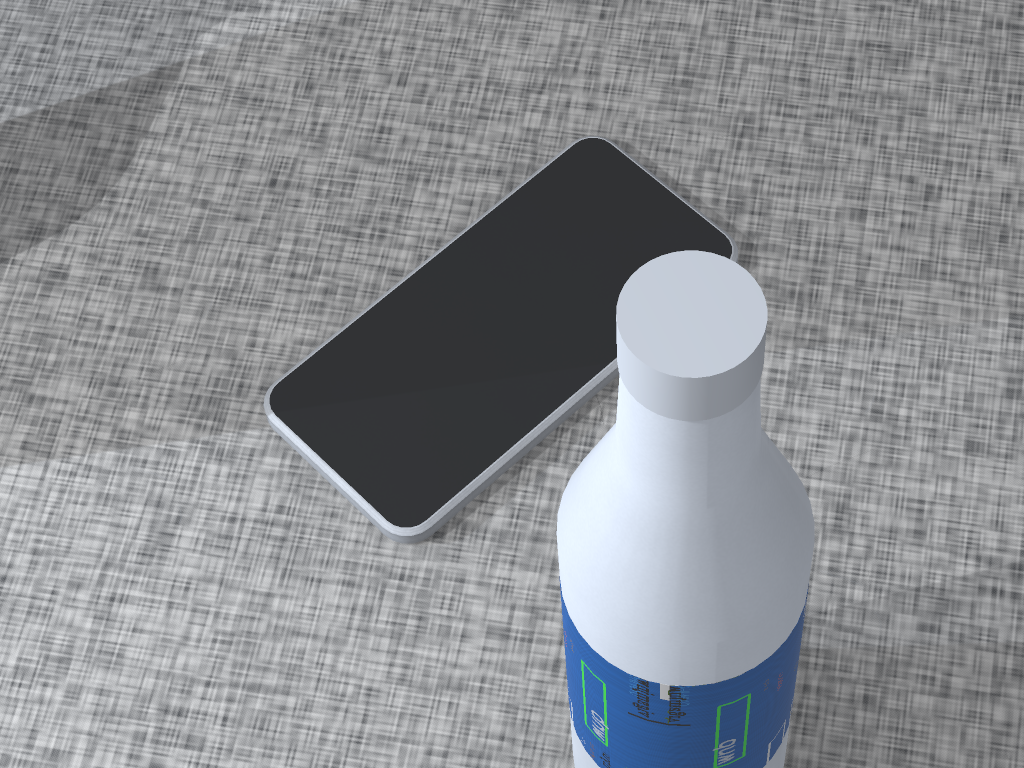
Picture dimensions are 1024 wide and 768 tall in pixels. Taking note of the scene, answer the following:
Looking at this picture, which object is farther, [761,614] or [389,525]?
[389,525]

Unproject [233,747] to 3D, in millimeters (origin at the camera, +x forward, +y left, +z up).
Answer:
(665, 80, -104)

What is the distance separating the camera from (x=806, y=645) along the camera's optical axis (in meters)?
0.672

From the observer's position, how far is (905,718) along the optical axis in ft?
2.163

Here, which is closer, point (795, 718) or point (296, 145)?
point (795, 718)

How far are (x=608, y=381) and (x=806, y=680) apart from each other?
11.4cm

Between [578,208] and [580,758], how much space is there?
7.69 inches

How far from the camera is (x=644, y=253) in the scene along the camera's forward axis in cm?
73.5

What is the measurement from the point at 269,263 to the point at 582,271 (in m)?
0.102

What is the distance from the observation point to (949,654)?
669 mm

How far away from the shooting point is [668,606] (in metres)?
0.517

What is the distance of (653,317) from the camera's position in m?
0.460

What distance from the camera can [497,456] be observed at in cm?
70.0

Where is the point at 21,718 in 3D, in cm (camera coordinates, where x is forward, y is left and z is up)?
(67.3, 14.3, -9.7)

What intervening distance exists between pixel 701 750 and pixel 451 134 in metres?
0.270

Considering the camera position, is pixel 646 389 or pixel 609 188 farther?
pixel 609 188

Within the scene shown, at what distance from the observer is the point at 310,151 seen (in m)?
0.773
